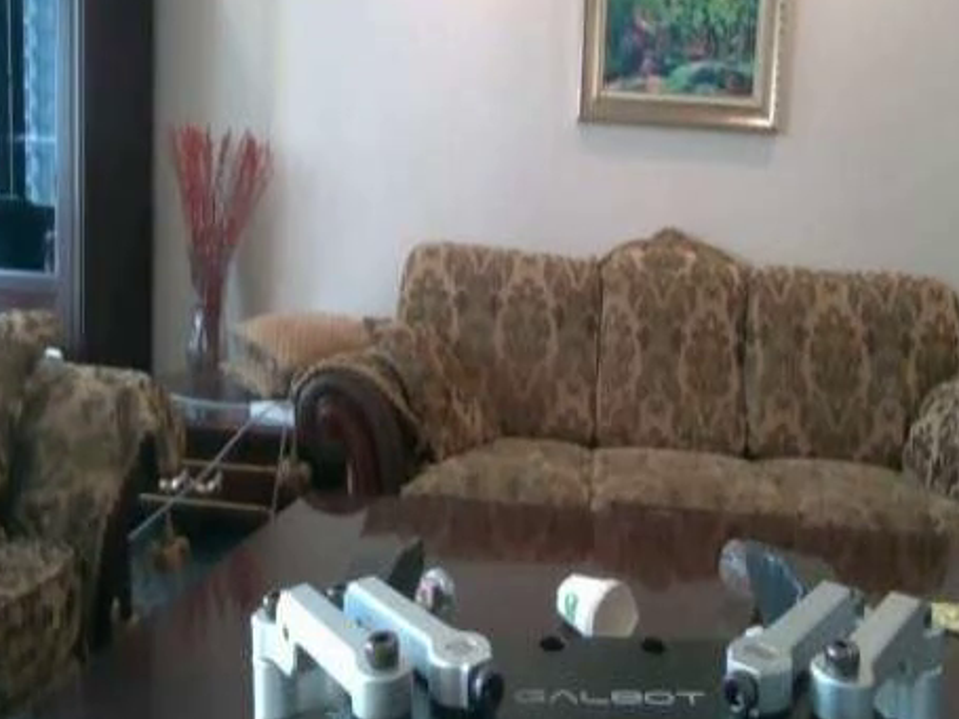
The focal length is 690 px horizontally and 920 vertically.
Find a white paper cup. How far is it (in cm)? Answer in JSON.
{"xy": [597, 608], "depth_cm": 92.1}
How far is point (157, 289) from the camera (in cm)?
295.9
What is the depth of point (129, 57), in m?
2.764
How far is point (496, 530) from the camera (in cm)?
136.5
